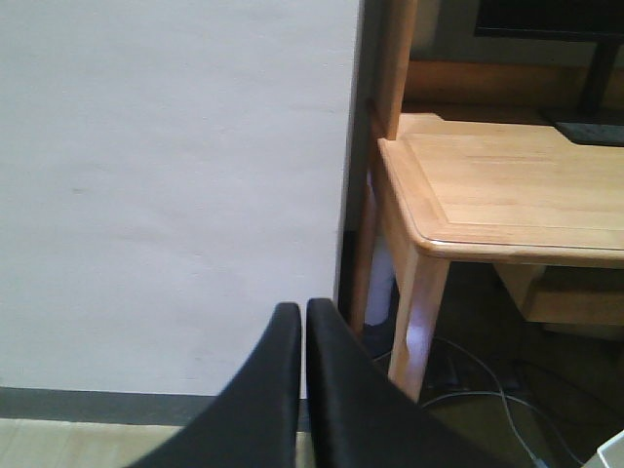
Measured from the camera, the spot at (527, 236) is 549 mm away.
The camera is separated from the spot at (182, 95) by 747 mm.
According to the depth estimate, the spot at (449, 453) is 60 mm from the camera.
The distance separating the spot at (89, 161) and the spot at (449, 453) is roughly 839 mm.
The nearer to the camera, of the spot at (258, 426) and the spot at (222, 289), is the spot at (258, 426).
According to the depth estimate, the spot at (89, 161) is 804 mm from the camera.
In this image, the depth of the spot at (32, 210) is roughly 853 mm.
